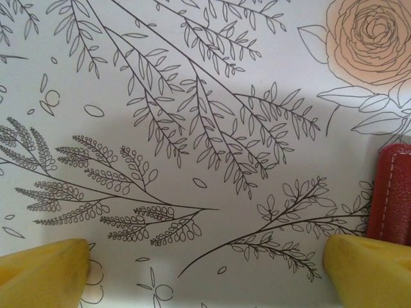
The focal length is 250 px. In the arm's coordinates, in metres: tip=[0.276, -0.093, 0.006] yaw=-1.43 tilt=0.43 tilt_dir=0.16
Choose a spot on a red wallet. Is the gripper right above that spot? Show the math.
Red wallet: pixel (391, 193)
Going straight down, the gripper lands at: (212, 245)
Gap right in the image ≈ 0.061 m
Gap up in the image ≈ 0.021 m
Image right, in the arm's axes = (cos(yaw), sin(yaw)) = (cos(-1.43), sin(-1.43)) = (0.140, -0.990)
Image up, in the arm's axes = (-sin(yaw), cos(yaw)) = (0.990, 0.140)
Move = gap right · image right + gap up · image up = 0.061 · (0.140, -0.990) + 0.021 · (0.990, 0.140) = (0.029, -0.057) m
New position = tip + move = (0.276, -0.093) + (0.029, -0.057) = (0.305, -0.150) m
Distance to move = √(0.029² + (-0.057)²) = 0.064 m
Lined up (within 0.02 m)? 0.064 ≥ 0.02, so no
